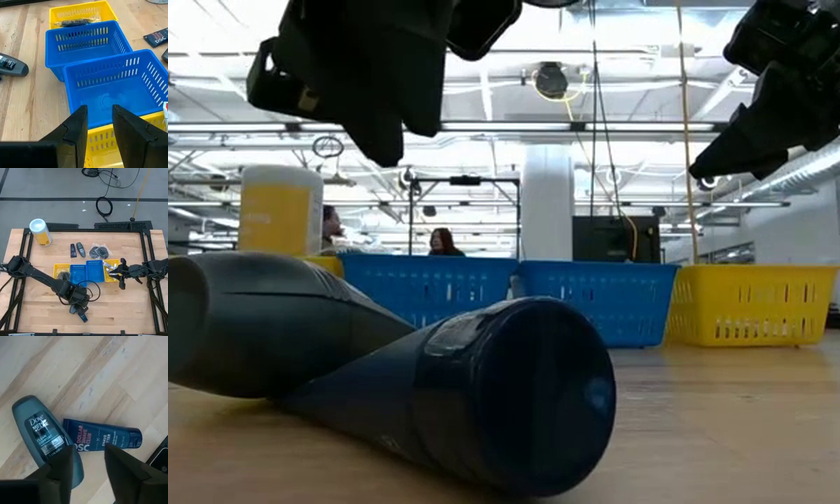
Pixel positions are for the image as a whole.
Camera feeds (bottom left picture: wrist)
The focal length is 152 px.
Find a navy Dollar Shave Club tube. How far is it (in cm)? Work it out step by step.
Position in the image: (103, 438)
Opposite edges: (99, 450), (103, 424)
Apparent span = √((103 - 99)² + (450 - 424)²) = 26 px
Real span ≈ 3.4 cm
Depth = focal length × real span / apparent span = 152 × 3.4 / 26 = 19.9 cm
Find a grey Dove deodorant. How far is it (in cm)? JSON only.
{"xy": [40, 431], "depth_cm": 14.9}
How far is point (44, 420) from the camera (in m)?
0.152
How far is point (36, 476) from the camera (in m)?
0.061
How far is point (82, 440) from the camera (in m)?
0.187
